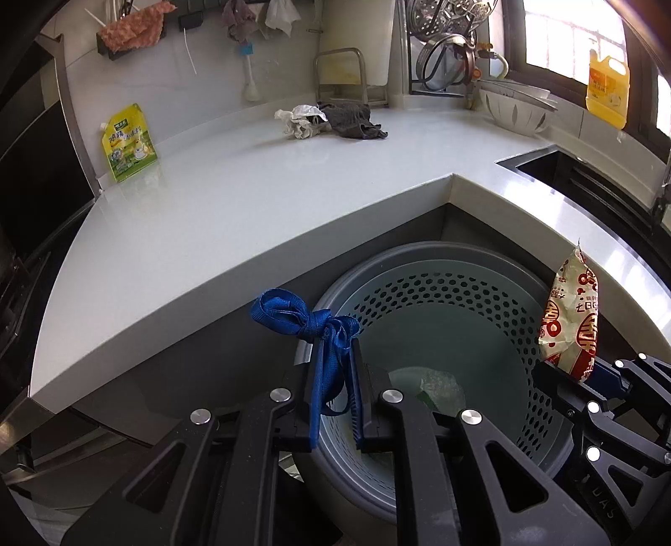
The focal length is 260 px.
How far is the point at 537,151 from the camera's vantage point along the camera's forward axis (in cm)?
33.5

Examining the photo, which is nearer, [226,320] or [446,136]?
[226,320]

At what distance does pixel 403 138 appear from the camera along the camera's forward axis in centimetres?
32.7

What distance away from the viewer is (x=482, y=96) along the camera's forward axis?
41.6 cm

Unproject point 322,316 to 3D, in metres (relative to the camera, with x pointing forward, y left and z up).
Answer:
(0.129, 0.007, -0.018)

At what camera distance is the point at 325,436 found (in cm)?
15.2

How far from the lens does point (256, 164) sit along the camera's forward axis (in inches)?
11.60

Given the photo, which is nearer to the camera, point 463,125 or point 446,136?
point 446,136

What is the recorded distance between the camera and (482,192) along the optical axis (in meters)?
0.218

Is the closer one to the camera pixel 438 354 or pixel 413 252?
pixel 413 252

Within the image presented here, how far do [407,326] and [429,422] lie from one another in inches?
11.12

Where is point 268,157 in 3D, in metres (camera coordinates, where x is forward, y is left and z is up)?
(0.308, 0.089, 0.165)

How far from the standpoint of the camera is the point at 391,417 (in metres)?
0.072

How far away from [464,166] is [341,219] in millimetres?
180

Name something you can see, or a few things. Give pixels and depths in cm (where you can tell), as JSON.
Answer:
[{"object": "crumpled white paper", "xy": [300, 120], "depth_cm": 32.3}, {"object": "blue ribbon", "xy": [313, 328], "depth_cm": 12.5}, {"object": "green pouch", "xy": [128, 143]}, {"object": "bin", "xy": [474, 252], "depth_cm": 24.3}, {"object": "gray cloth", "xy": [355, 120]}]

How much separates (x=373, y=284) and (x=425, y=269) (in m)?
0.064

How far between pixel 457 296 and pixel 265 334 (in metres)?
0.226

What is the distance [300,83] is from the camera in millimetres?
582
